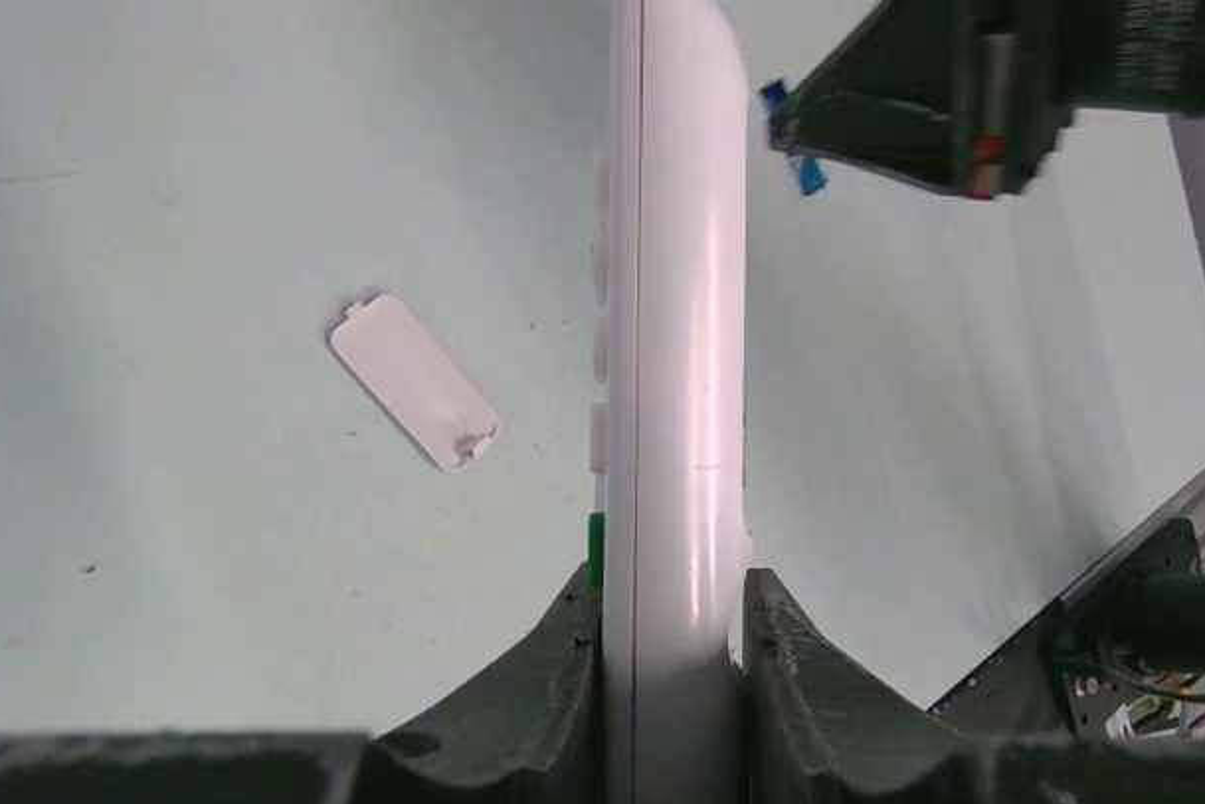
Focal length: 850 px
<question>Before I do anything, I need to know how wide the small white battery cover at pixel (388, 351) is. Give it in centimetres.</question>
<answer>I'd put it at 2.7 centimetres.</answer>
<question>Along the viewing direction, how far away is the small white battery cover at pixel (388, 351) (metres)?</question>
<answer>The depth is 0.279 metres.</answer>
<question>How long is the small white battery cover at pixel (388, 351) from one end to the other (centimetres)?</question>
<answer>6.2 centimetres.</answer>
